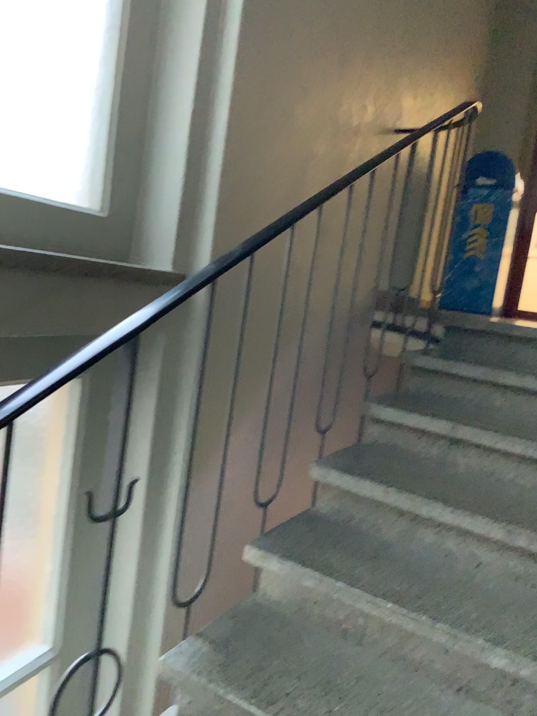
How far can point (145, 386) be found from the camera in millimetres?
1789

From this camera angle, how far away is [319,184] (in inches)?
93.9

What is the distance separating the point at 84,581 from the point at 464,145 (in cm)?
253

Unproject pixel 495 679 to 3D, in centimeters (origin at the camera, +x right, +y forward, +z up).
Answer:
(49, 129, -71)

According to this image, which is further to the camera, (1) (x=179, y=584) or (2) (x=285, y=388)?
(2) (x=285, y=388)

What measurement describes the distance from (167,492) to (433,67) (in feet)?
10.4

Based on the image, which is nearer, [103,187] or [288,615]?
[288,615]

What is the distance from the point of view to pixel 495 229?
13.3ft

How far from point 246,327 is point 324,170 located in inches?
31.7

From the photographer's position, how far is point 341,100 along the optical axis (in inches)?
95.6

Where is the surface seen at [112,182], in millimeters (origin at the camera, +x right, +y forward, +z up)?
(-432, 1658, 468)

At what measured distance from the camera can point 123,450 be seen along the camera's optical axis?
1290mm

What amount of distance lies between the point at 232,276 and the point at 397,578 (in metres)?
1.00

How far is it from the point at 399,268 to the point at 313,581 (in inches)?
102

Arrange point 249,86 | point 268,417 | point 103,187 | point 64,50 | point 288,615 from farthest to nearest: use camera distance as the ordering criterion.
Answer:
point 268,417
point 249,86
point 103,187
point 288,615
point 64,50

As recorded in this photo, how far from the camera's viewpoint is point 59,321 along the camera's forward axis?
1344 mm

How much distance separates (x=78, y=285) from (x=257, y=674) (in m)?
0.96

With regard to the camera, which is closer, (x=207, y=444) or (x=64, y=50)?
(x=64, y=50)

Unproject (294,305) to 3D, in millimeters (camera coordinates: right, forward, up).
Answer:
(99, 2260, 172)

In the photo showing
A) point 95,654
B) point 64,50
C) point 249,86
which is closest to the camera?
point 95,654

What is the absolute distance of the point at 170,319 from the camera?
1734 millimetres

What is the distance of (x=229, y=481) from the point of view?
6.97 ft

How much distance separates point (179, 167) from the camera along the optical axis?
5.52 feet
